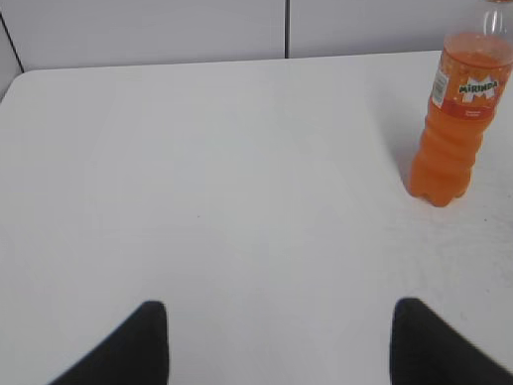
In the end effector's own frame, reaching the bottle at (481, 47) takes a move of 16.8 cm right, 4.2 cm up and 31.8 cm forward.
Measured against the claw, the orange label lies right.
The picture puts the orange label at a depth of 42.0 cm.
